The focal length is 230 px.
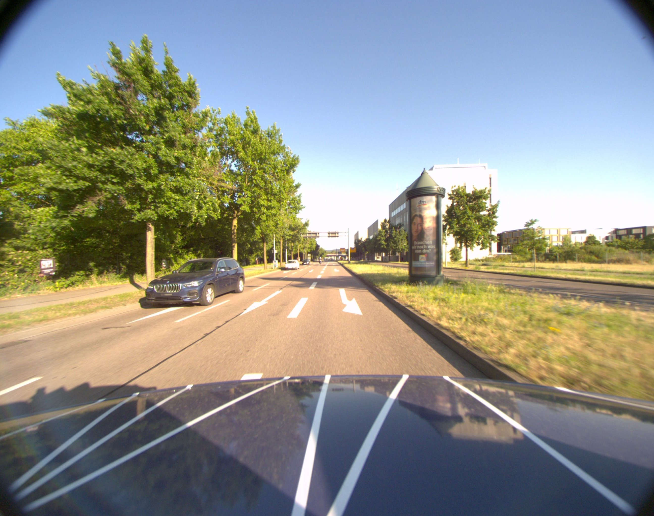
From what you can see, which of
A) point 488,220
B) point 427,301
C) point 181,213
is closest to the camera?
point 427,301

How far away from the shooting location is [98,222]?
12.8 meters

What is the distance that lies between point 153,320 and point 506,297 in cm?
1106

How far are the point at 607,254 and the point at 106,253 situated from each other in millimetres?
65890

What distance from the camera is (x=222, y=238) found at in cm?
2948

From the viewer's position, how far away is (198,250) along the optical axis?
1044 inches

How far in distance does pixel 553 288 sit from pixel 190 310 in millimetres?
17227

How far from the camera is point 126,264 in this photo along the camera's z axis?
1530cm

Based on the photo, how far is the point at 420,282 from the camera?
1002 cm

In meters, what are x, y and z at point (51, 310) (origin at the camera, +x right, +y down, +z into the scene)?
(-9.83, 1.77, 8.16)

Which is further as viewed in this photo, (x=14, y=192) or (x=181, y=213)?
(x=14, y=192)

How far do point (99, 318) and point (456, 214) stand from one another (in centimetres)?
3329

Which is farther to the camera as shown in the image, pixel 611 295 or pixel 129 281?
pixel 129 281

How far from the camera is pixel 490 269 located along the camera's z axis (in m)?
25.8

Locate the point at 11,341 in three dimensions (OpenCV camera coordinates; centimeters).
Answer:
(-706, 181, 512)

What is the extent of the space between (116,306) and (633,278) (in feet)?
95.9

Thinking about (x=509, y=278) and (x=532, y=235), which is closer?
(x=509, y=278)

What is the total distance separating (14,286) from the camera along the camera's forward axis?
971cm

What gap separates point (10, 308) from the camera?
847cm

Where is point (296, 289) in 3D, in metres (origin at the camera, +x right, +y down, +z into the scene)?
(-1.75, 1.58, 12.71)

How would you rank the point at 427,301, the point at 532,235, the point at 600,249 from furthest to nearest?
the point at 600,249, the point at 532,235, the point at 427,301

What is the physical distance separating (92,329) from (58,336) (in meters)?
0.61

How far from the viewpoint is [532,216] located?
1962 cm
